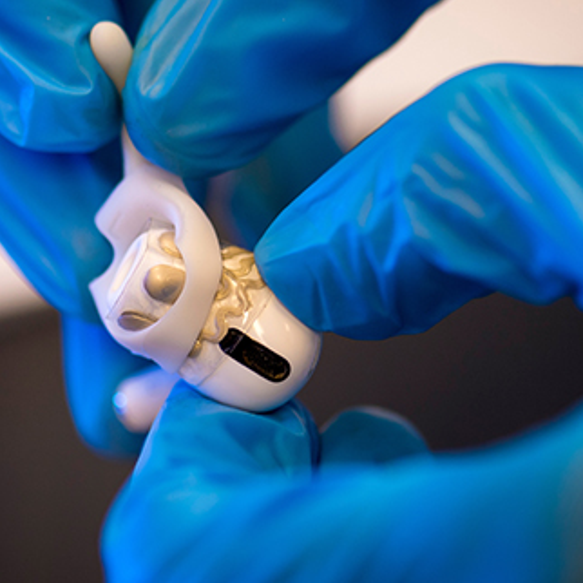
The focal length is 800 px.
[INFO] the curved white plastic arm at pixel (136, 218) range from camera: 9.2 centimetres.
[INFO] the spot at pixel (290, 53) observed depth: 8.3 centimetres.
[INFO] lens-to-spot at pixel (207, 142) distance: 8.6 centimetres.
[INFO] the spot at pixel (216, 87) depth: 8.2 centimetres.
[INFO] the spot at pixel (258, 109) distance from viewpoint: 8.5 centimetres.
